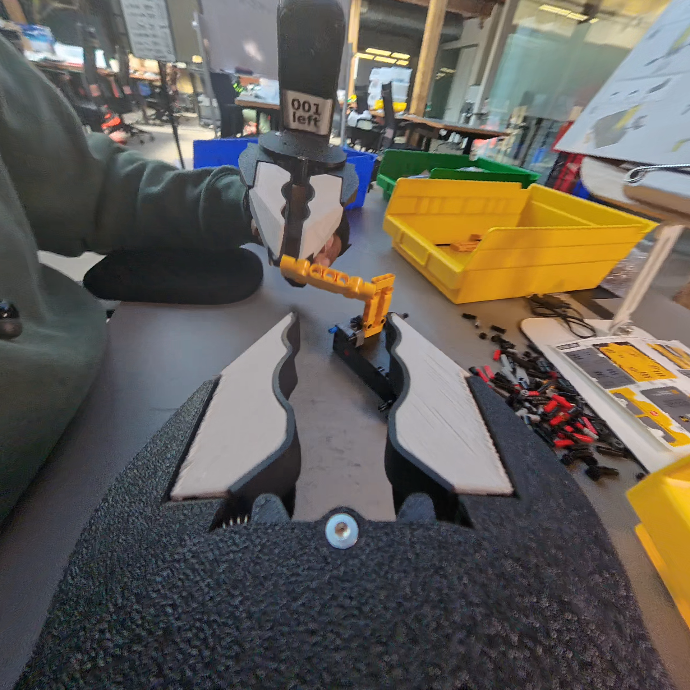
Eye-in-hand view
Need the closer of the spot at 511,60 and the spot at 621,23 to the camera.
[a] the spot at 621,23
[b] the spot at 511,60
[a]
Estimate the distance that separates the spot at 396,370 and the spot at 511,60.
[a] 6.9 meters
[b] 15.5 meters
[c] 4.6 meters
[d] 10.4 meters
[a]
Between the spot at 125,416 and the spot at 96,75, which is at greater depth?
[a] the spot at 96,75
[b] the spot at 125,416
[a]
